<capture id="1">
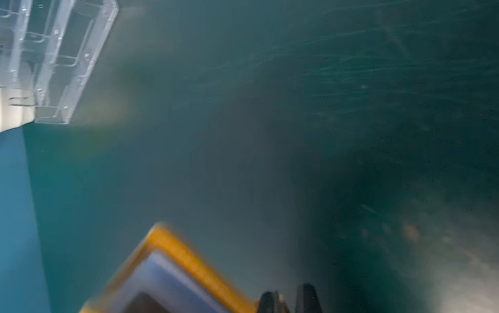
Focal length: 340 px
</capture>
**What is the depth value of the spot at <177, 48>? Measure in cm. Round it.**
23 cm

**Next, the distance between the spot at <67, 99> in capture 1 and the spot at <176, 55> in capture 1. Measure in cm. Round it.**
23 cm

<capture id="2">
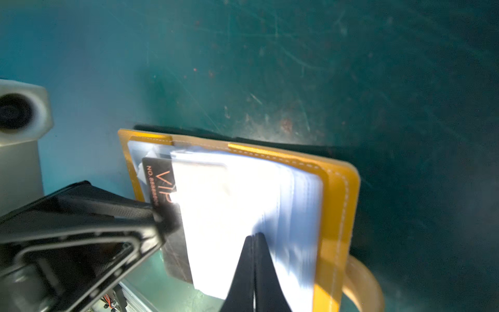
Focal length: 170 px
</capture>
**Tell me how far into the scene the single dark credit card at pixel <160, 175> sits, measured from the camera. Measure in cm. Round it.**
12 cm

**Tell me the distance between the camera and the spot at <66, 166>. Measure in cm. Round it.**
26 cm

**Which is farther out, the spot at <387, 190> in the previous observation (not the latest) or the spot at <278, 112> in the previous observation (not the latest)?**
The spot at <278, 112> in the previous observation (not the latest)

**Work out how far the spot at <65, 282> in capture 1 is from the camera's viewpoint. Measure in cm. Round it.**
54 cm

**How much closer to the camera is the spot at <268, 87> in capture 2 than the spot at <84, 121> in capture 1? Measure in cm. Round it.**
31 cm

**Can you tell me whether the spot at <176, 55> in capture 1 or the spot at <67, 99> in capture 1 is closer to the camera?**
The spot at <176, 55> in capture 1

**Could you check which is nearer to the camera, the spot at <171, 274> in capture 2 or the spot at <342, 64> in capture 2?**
The spot at <342, 64> in capture 2

